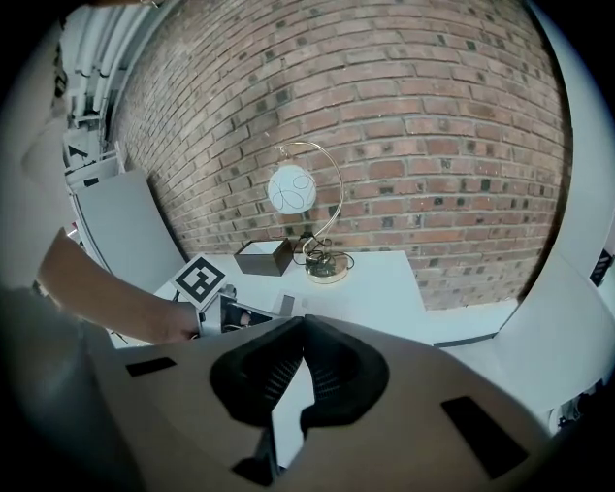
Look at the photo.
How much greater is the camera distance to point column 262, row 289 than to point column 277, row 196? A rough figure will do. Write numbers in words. Fifteen centimetres
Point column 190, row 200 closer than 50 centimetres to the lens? Nope
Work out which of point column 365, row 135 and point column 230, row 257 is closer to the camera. Point column 365, row 135
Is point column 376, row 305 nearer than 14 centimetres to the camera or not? Nope
